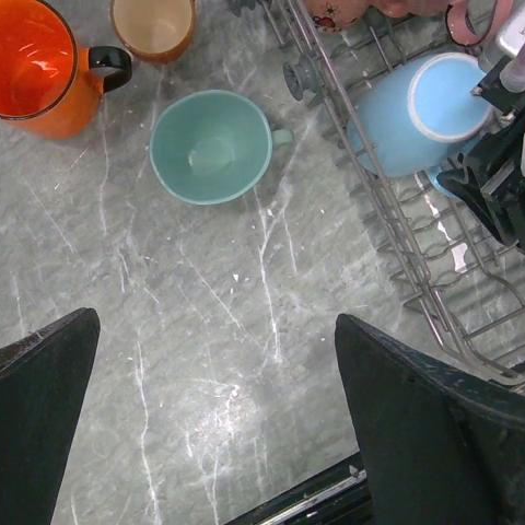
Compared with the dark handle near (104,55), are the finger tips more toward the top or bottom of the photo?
Bottom.
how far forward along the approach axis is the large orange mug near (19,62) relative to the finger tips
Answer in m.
Approx. 0.288 meters.
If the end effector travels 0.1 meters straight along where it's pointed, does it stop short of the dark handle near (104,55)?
Yes.
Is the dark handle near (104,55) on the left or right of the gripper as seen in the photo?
Left.
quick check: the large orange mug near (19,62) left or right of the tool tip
Left.
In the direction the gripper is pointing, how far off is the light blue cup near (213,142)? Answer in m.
Approx. 0.253 meters.
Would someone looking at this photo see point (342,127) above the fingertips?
Yes.
